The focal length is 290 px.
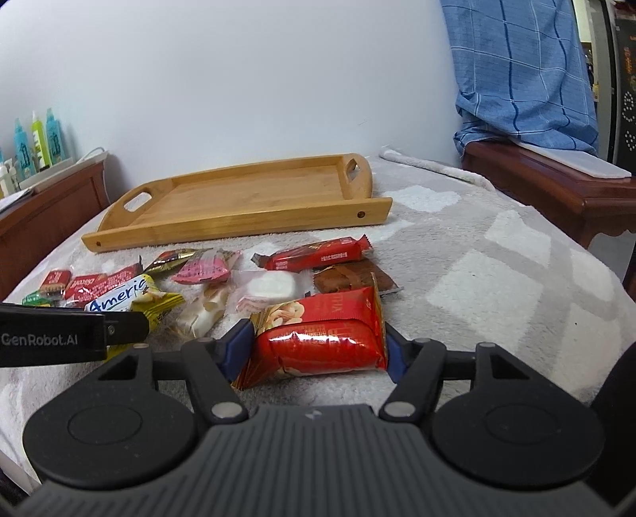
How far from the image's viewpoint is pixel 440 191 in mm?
377

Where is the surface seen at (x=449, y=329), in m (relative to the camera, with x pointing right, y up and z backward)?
(0.087, -0.049, -0.174)

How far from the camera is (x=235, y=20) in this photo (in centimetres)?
52.8

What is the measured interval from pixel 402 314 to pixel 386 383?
54 mm

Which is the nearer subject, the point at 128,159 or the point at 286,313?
the point at 286,313

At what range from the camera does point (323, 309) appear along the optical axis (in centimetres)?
13.5

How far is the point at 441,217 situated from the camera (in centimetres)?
30.3

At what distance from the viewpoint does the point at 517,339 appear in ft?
0.52

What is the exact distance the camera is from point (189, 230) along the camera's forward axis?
0.29m

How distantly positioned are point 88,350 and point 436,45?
0.82 m

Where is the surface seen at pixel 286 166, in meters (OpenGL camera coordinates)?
(-0.049, 0.152, -0.501)

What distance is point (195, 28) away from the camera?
1.734ft

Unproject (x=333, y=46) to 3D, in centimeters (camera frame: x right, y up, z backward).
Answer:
(4.4, 48.1, -57.0)

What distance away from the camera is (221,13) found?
0.51 metres

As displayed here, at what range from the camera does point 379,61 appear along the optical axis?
585mm

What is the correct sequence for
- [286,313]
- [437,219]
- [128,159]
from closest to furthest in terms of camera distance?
1. [286,313]
2. [437,219]
3. [128,159]

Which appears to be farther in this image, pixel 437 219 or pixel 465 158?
pixel 465 158

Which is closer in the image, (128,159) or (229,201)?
(229,201)

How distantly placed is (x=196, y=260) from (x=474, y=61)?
0.69 meters

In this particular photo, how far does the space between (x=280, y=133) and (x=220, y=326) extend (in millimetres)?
592

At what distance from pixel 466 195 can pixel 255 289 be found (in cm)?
30.6

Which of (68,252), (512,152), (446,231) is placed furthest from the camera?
(512,152)

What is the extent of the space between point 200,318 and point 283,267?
0.07m
